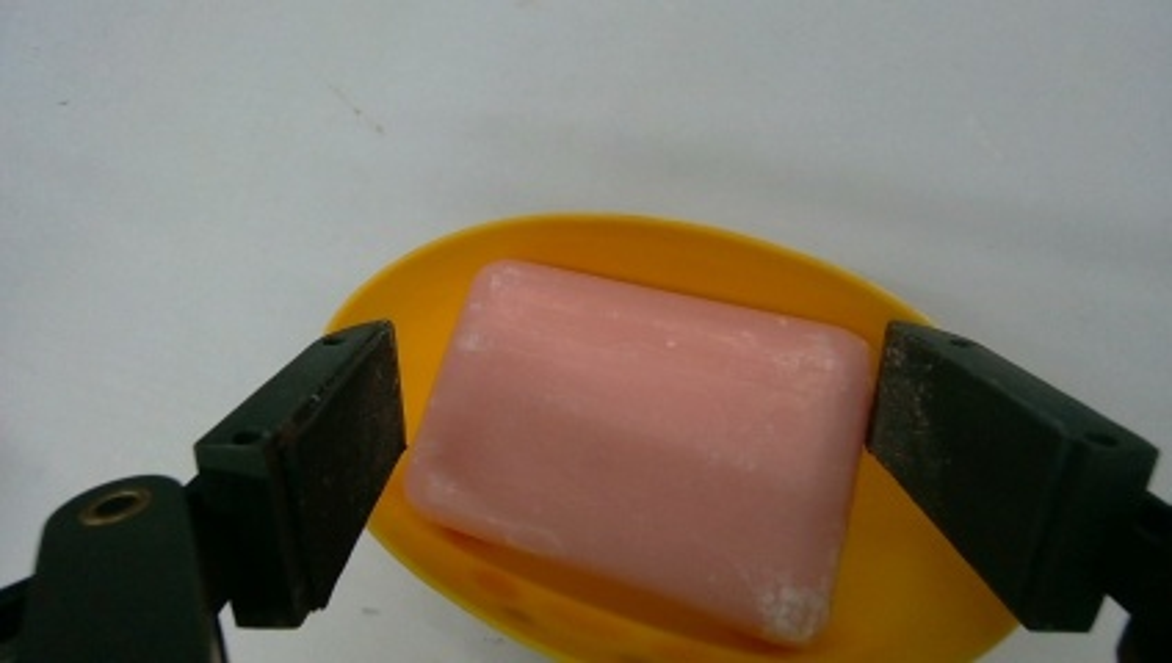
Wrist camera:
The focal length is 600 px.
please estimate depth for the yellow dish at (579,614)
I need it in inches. approx. 4.0 inches
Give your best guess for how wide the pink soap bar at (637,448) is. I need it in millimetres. approx. 50 millimetres
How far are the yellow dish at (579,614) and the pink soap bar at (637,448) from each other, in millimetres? approx. 30 millimetres
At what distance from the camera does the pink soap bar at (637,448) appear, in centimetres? approx. 10.1 centimetres
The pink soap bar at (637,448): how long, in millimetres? approx. 75 millimetres
